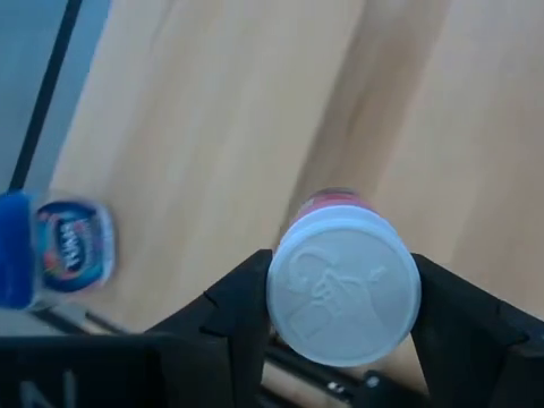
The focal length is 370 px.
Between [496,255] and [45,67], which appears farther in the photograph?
[45,67]

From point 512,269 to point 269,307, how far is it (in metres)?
0.345

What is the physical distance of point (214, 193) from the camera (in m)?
0.269

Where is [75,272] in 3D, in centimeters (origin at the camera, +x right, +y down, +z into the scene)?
(-12.8, 4.5, 25.3)

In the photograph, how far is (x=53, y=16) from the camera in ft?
5.385

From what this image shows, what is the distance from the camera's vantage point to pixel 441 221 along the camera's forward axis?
1.152 ft

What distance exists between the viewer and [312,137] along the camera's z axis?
24.7 cm

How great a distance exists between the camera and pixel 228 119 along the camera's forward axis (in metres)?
0.268

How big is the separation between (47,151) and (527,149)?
5.344ft

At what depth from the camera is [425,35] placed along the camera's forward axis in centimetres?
36.5

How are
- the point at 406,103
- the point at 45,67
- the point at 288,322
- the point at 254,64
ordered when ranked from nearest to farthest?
the point at 288,322 < the point at 254,64 < the point at 406,103 < the point at 45,67

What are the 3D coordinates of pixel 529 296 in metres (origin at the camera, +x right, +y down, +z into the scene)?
(0.244, 0.088, 0.320)

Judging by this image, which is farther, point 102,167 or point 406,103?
point 406,103

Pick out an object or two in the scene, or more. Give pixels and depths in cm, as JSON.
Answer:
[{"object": "blue bottle", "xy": [28, 246], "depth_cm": 22.4}]

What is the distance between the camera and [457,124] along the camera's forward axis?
1.151 feet

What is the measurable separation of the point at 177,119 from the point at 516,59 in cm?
32.3

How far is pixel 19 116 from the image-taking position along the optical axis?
1688 millimetres

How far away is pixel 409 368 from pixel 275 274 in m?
0.334
